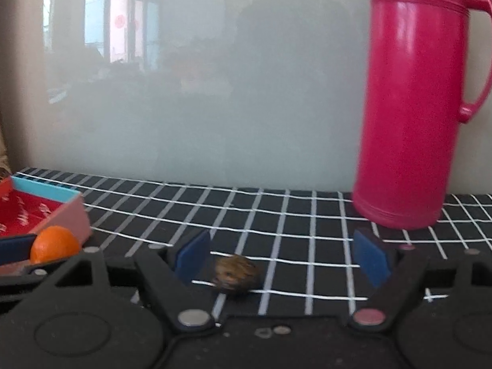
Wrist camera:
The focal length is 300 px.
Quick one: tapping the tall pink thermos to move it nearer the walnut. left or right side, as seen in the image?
right

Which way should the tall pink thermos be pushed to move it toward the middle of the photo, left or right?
left

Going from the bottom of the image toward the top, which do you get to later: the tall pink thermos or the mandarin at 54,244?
the tall pink thermos

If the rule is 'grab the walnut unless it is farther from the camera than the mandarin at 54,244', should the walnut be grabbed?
no

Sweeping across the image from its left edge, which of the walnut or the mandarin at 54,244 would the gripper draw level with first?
the mandarin

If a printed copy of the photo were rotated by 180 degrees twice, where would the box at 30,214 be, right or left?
left

